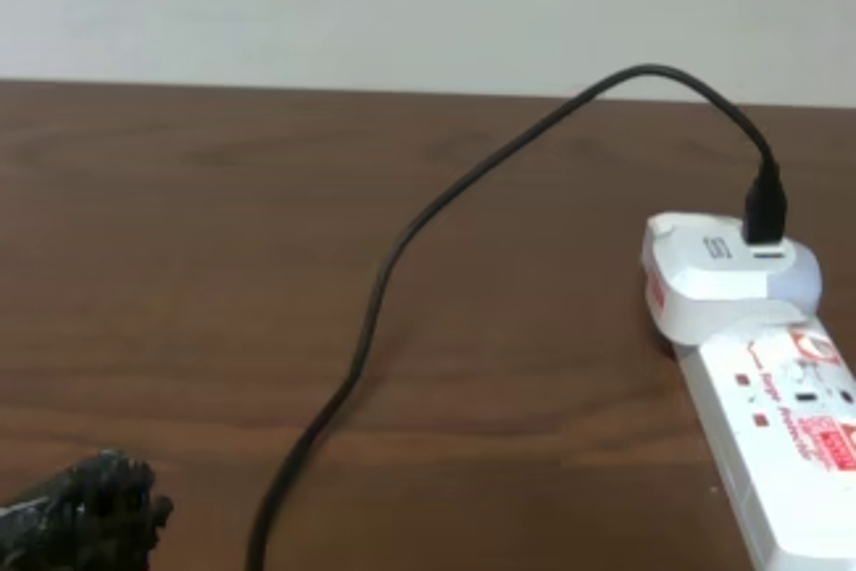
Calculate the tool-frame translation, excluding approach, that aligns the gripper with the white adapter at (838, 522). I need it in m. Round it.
0.09 m to the right; 0.13 m down
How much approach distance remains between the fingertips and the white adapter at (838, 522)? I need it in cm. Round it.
approx. 14 cm
